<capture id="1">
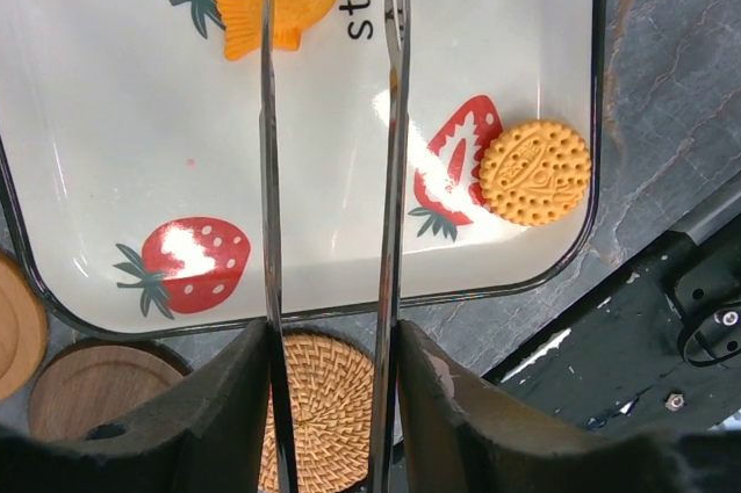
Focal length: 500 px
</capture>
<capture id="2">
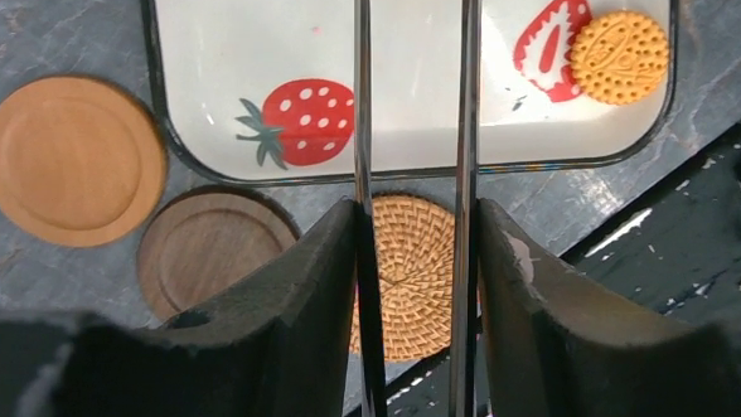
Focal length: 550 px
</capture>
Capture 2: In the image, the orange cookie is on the right.
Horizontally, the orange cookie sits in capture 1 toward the right.
